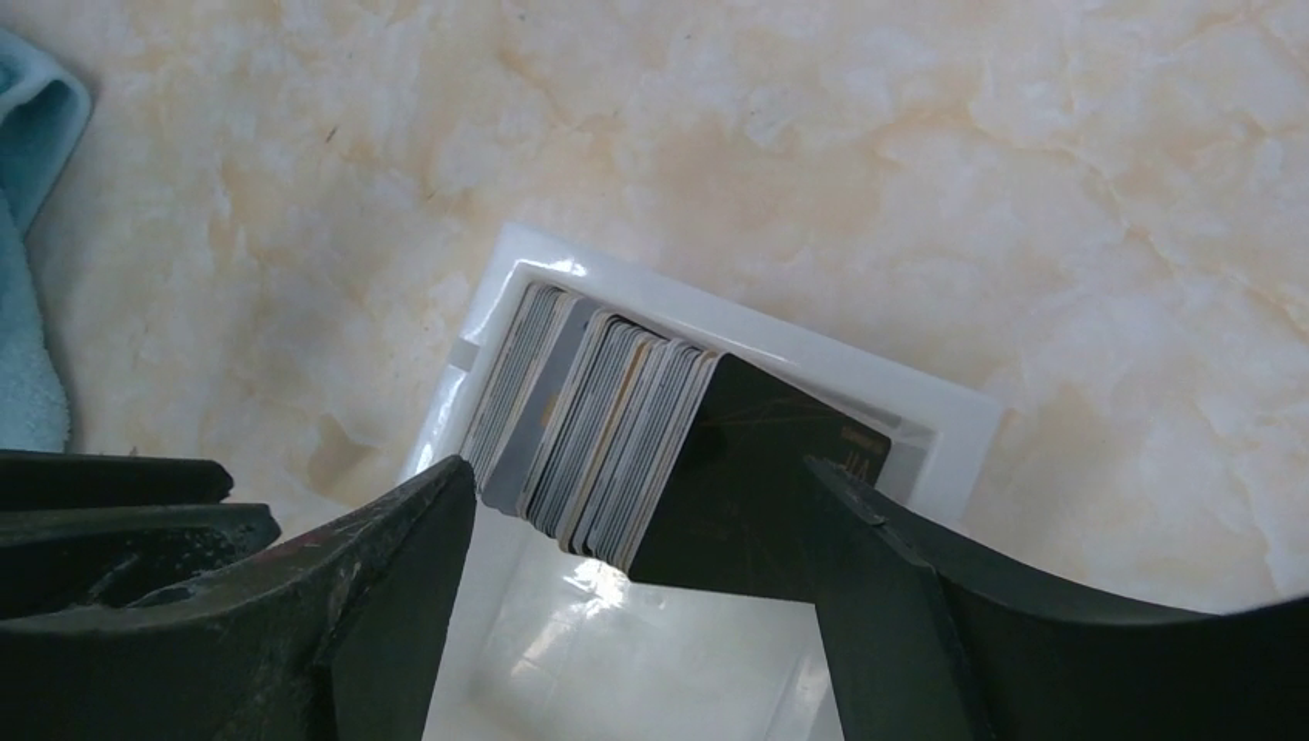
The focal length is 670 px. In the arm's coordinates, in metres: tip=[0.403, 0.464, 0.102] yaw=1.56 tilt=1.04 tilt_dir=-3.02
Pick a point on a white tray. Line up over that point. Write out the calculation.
White tray: at (588, 656)
Where the gripper would land: (637, 466)
Gap right in the picture ≈ -0.036 m
Gap up in the picture ≈ -0.063 m
Picture right, in the arm's axes = (cos(yaw), sin(yaw)) = (cos(1.56), sin(1.56)) = (0.011, 1.000)
Picture up, in the arm's axes = (-sin(yaw), cos(yaw)) = (-1.000, 0.011)
Move = gap right · picture right + gap up · picture up = -0.036 · (0.011, 1.000) + (-0.063) · (-1.000, 0.011) = (0.063, -0.037) m
Goal = tip + move = (0.403, 0.464) + (0.063, -0.037) = (0.466, 0.427) m
Length of the move = √(0.063² + (-0.037)²) = 0.073 m
Already lined up (within 0.02 m)? 0.073 ≥ 0.02, so no
